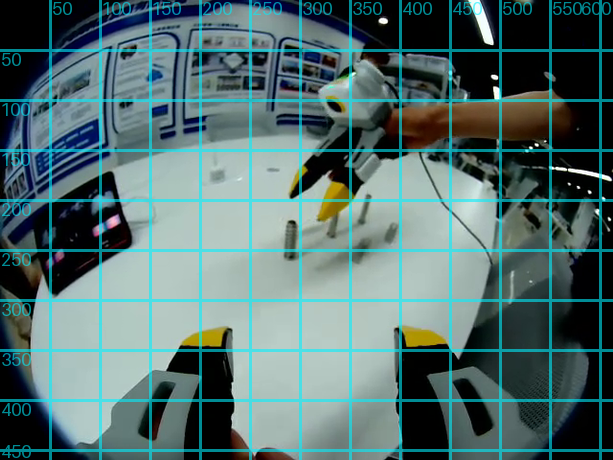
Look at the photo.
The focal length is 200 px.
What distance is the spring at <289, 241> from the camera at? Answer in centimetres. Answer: 26.0 cm
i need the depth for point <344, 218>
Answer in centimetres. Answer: 38.9 cm
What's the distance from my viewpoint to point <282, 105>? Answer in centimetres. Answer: 202.5 cm
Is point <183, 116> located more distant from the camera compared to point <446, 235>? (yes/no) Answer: yes
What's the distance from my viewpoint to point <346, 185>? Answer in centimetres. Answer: 21.7 cm
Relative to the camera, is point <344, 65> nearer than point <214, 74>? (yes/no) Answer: no
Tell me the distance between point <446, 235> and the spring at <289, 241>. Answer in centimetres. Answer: 36.2 cm
